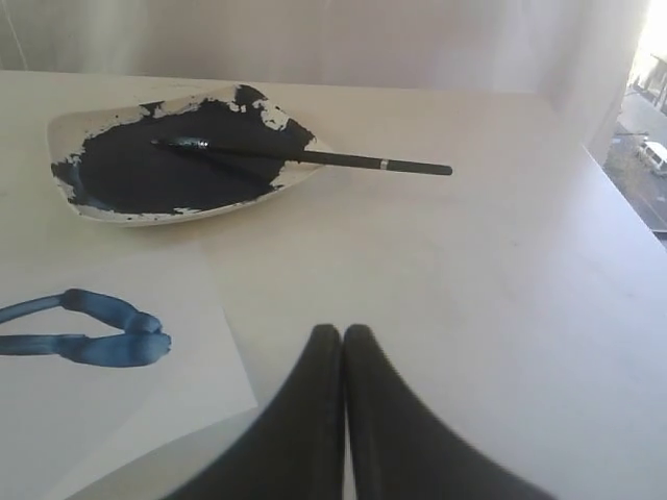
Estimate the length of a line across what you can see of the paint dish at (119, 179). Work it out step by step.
Real size ≈ 24.9 cm
Opposite edges: (54, 179), (314, 135)
Size in the image = √((314 − 54)² + (179 − 135)²) = 264 px
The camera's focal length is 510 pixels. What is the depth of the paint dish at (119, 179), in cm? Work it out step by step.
Distance from the camera = focal length × real size ÷ size in the image = 510 × 24.9 ÷ 264 = 48.1 cm
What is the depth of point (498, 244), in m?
0.435
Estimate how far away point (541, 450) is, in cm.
28.1
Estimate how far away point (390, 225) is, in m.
0.451
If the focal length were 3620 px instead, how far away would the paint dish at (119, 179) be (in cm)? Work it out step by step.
Distance from the camera = focal length × real size ÷ size in the image = 3620 × 24.9 ÷ 264 = 341.4 cm
